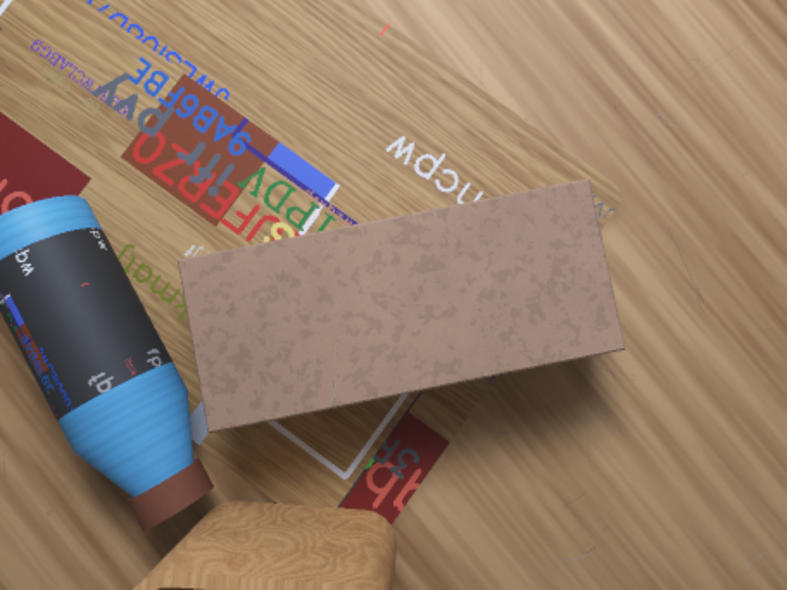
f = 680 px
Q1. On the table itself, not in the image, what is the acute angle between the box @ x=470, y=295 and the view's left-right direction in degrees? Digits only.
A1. 11

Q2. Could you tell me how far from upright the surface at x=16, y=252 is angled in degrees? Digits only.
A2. 86

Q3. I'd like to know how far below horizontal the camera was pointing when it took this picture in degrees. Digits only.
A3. 86

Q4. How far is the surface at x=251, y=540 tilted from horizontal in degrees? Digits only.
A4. 90

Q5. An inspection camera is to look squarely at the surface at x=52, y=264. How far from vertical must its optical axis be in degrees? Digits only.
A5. 27

